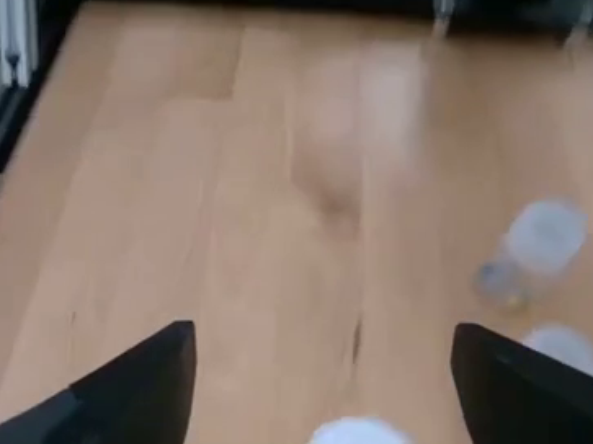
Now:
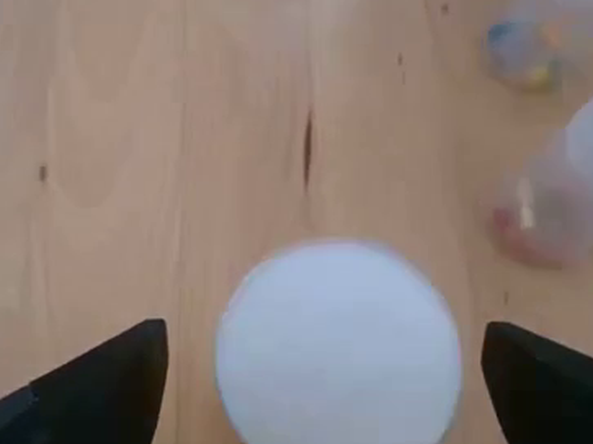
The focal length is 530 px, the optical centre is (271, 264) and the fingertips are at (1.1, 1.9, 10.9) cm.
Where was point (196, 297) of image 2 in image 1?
[282, 441]
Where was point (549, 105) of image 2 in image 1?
[522, 324]
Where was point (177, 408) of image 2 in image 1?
out of view
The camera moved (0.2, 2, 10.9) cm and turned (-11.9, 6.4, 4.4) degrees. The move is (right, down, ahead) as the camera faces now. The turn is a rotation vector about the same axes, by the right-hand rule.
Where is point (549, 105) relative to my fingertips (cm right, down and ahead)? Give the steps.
Match in image 1: (522, 324)
Lens distortion: small
Without the rotation = (522, 324) rotated by (11.9, -6.4, -4.4) degrees = (453, 197)
Shift in x = 453 - 549 = -96 px
Pixels from centre = 453 - 271 = 182 px
Depth = (focal length * move right - pixels from centre * move ahead) / shift = (530 * 0.2 - 182 * 10.9) / (-96) = (106 - 1983.8) / (-96) = -1877.8 / (-96) = 19.6 cm
Right of the camera ~ 10.5 cm
Down from the camera ~ -5.9 cm
From the fingertips = (right, down, depth) - fingertips = (10.5, -5.9, 19.6) - (1.1, 1.9, 10.9) = (9.4, -7.8, 8.7) cm
Between the fingers? no
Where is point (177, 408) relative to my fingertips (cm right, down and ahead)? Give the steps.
Match in image 1: out of view, so can't triangulate
Depth ~ 15.1 cm
Right of the camera = (x - centre x) * depth / focal length = (177 - 271) * 15.1 / 530 = -2.7 cm
Down from the camera = (y - centre y) * depth / focal length = (408 - 264) * 15.1 / 530 = 4.1 cm
From the fingertips = (right, down, depth) - fingertips = (-2.7, 4.1, 15.1) - (1.1, 1.9, 10.9) = (-3.8, 2.2, 4.2) cm
Between the fingers? no
